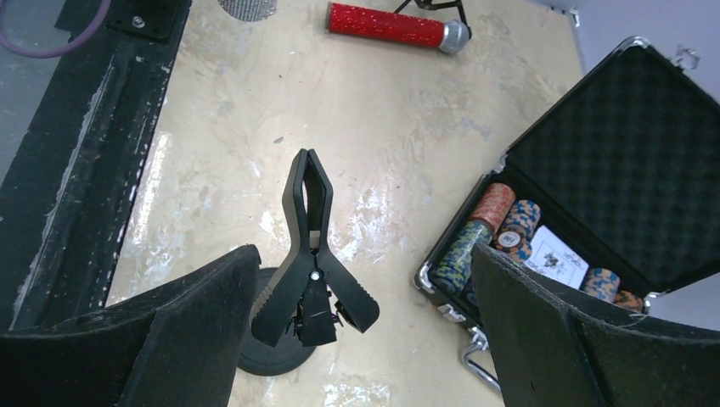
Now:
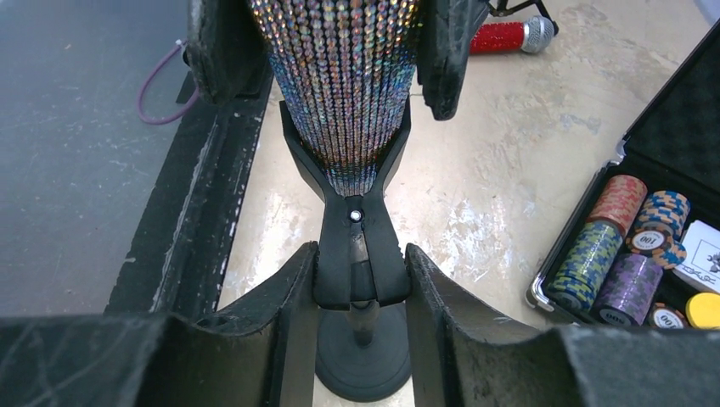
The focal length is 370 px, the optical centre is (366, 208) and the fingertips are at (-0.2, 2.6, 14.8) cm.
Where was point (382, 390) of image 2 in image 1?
[288, 365]
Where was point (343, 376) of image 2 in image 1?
[253, 355]
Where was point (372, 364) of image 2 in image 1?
[281, 344]
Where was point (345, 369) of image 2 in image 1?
[256, 349]
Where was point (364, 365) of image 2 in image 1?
[273, 344]
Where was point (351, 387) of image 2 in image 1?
[260, 364]
